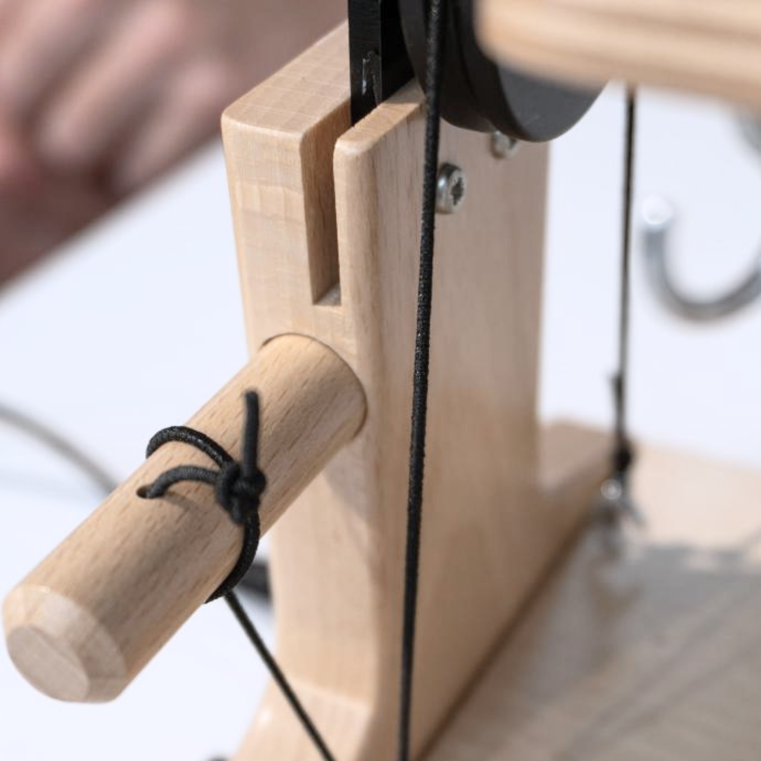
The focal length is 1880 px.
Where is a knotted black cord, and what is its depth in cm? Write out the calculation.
Location: (625, 307)
Edges: (622, 483), (631, 87)
Span in pixels = √((631 - 622)² + (483 - 87)²) = 396 px
Real span ≈ 8.4 cm
Depth = focal length × real span / span in pixels = 1880 × 8.4 / 396 = 39.9 cm
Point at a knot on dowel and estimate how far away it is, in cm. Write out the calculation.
Location: (224, 482)
Edges: (204, 434), (249, 567)
Span in pixels = √((249 - 204)² + (567 - 434)²) = 140 px
Real span ≈ 2.0 cm
Depth = focal length × real span / span in pixels = 1880 × 2.0 / 140 = 26.9 cm
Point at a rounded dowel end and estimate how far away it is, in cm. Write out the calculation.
Location: (61, 646)
Edges: (6, 599), (117, 695)
Span in pixels = √((117 - 6)² + (695 - 599)²) = 147 px
Real span ≈ 2.0 cm
Depth = focal length × real span / span in pixels = 1880 × 2.0 / 147 = 25.6 cm
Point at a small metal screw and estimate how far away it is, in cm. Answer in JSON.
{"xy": [450, 188], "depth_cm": 31.1}
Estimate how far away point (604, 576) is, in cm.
40.6
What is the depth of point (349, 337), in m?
0.301
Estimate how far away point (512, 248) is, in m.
0.350
